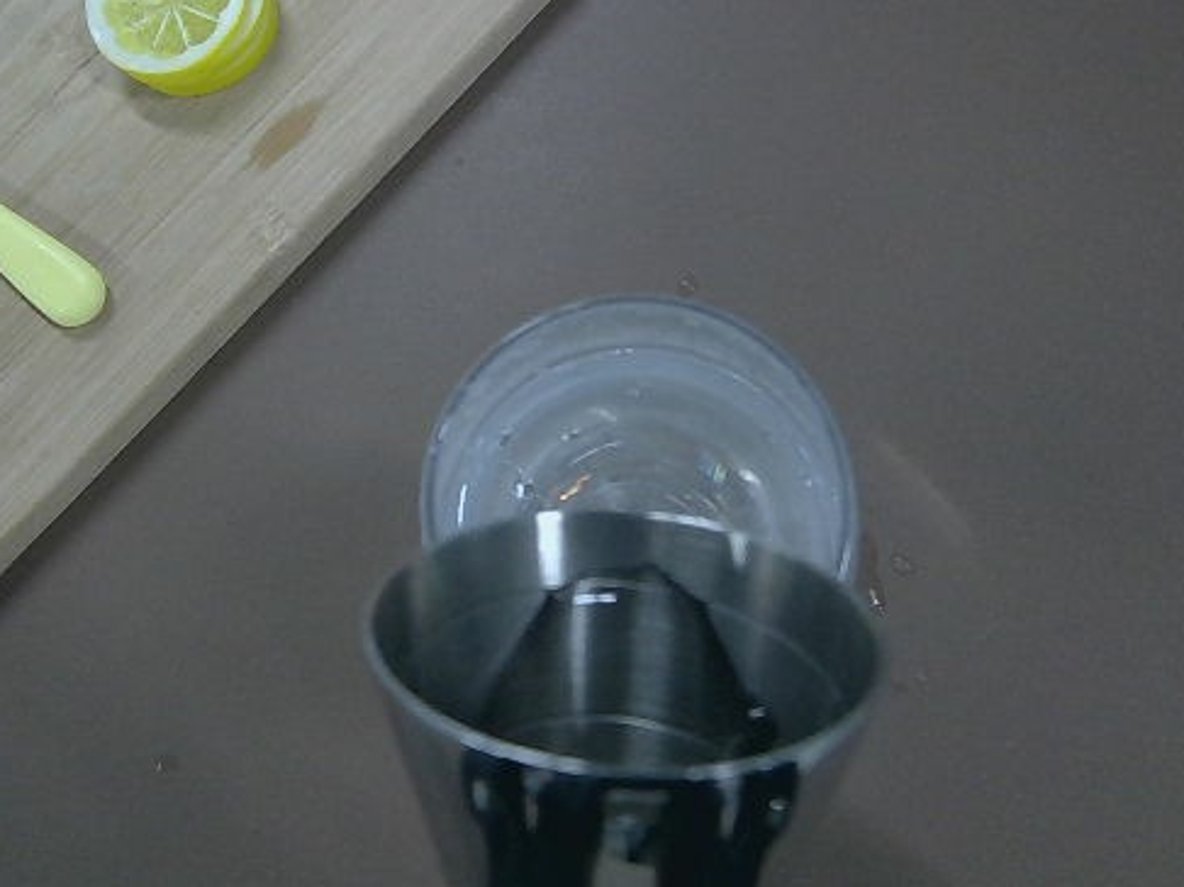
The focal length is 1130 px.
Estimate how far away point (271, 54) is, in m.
0.40
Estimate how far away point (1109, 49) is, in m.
0.38
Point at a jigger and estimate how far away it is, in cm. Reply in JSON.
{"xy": [627, 693], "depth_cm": 17.5}
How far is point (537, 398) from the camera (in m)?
0.18
